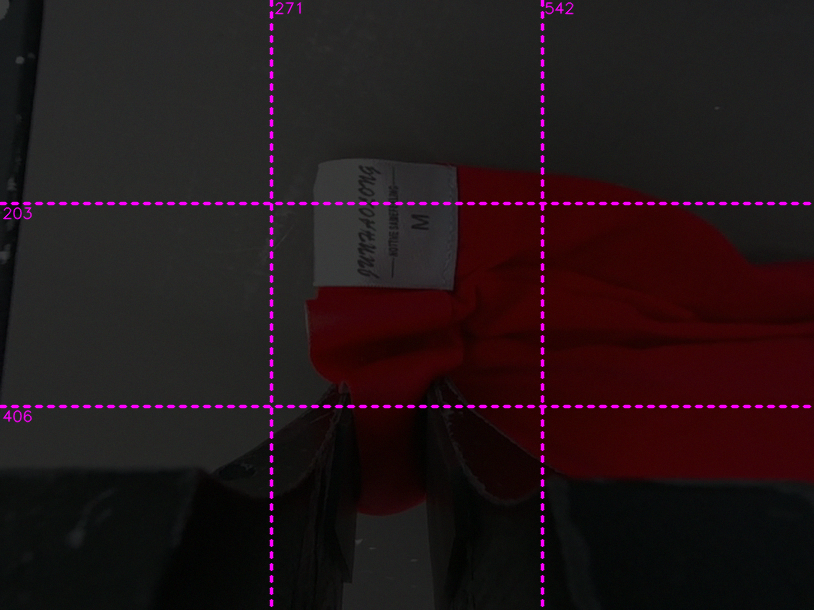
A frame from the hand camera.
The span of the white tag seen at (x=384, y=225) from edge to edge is 4 centimetres.
